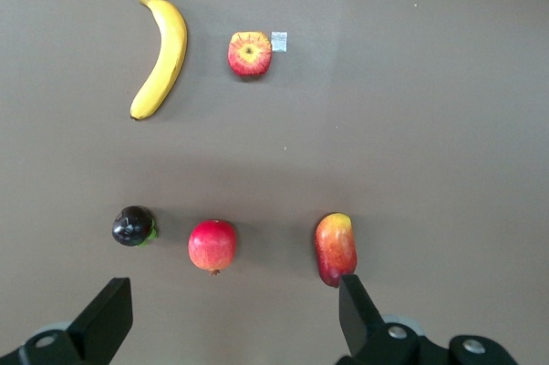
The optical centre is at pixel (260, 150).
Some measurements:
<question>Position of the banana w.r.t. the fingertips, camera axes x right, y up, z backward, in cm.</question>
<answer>-15.1, 14.7, -36.5</answer>
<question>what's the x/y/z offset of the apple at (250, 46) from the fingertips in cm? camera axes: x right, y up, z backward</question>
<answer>-0.3, 20.9, -33.6</answer>
